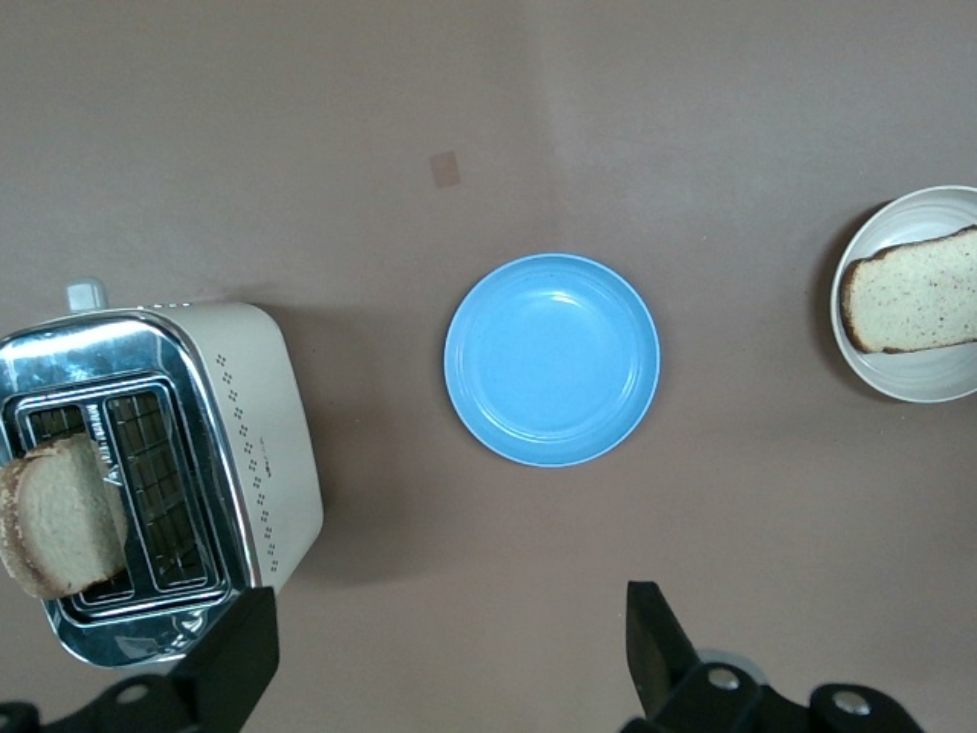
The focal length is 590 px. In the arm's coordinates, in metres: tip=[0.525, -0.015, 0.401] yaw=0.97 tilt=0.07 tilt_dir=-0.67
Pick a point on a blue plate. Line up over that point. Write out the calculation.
Blue plate: at (551, 350)
Going straight down, the gripper lands at: (484, 370)
Error right in the image ≈ 0.064 m
Error up in the image ≈ 0.018 m
Image right, in the arm's axes = (cos(yaw), sin(yaw)) = (cos(0.97), sin(0.97)) = (0.565, 0.825)
Image up, in the arm's axes = (-sin(yaw), cos(yaw)) = (-0.825, 0.565)
Move = error right × image right + error up × image up = 0.064 × (0.565, 0.825) + 0.018 × (-0.825, 0.565) = (0.021, 0.063) m
Target = tip + move = (0.525, -0.015) + (0.021, 0.063) = (0.546, 0.048) m
Distance to move = √(0.021² + 0.063²) = 0.066 m
Lined up before the move (within 0.02 m)? 0.066 ≥ 0.02, so no
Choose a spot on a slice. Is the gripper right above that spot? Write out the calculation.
Slice: at (63, 518)
Going straight down, the gripper lands at: (484, 370)
Error right in the image ≈ -0.271 m
Error up in the image ≈ -0.062 m
Image right, in the arm's axes = (cos(yaw), sin(yaw)) = (cos(0.97), sin(0.97)) = (0.565, 0.825)
Image up, in the arm's axes = (-sin(yaw), cos(yaw)) = (-0.825, 0.565)
Move = error right × image right + error up × image up = -0.271 × (0.565, 0.825) + (-0.062) × (-0.825, 0.565) = (-0.102, -0.259) m
Target = tip + move = (0.525, -0.015) + (-0.102, -0.259) = (0.423, -0.274) m
Distance to move = √((-0.102)² + (-0.259)²) = 0.278 m
Lined up (within 0.02 m)? 0.278 ≥ 0.02, so no
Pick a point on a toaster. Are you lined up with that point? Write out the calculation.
Toaster: at (180, 390)
Going straight down, the gripper lands at: (484, 370)
Error right in the image ≈ -0.195 m
Error up in the image ≈ 0.018 m (as if seen from straight overhead; perspective puts the point's pixel below the landing spot)
Image right, in the arm's axes = (cos(yaw), sin(yaw)) = (cos(0.97), sin(0.97)) = (0.565, 0.825)
Image up, in the arm's axes = (-sin(yaw), cos(yaw)) = (-0.825, 0.565)
Move = error right × image right + error up × image up = -0.195 × (0.565, 0.825) + 0.018 × (-0.825, 0.565) = (-0.125, -0.151) m
Target = tip + move = (0.525, -0.015) + (-0.125, -0.151) = (0.400, -0.166) m
Distance to move = √((-0.125)² + (-0.151)²) = 0.196 m
Lined up (within 0.02 m)? 0.196 ≥ 0.02, so no
